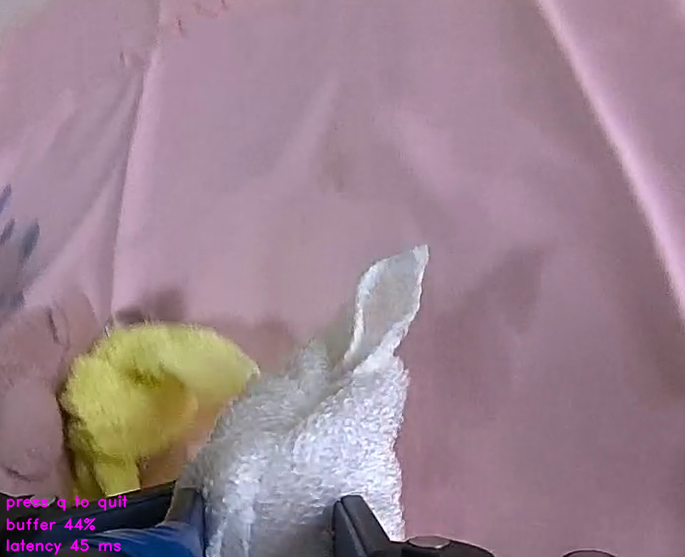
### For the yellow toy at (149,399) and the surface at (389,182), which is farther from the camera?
the surface at (389,182)

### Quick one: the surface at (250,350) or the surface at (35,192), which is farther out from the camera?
the surface at (35,192)

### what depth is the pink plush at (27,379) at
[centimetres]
roughly 27.9 centimeters

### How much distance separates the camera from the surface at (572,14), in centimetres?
roughly 30.8 centimeters

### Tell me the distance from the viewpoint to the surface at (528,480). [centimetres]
roughly 21.4 centimeters

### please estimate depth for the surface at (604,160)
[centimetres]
roughly 25.8 centimeters

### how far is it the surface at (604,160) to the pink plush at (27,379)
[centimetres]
roughly 24.2 centimeters

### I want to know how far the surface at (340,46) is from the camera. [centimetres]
roughly 38.4 centimeters

